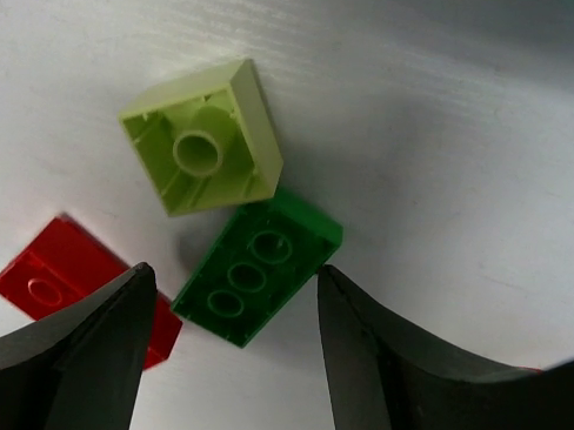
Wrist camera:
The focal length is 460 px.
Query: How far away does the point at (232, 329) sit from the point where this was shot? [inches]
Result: Approximately 6.5 inches.
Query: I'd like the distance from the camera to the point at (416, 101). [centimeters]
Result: Approximately 12.2 centimeters.
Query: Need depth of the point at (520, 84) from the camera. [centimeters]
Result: Approximately 11.6 centimeters.
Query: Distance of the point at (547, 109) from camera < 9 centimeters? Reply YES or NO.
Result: NO.
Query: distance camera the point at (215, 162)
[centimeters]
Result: Approximately 12.0 centimeters.
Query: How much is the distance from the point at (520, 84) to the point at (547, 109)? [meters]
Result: Approximately 0.010 meters.
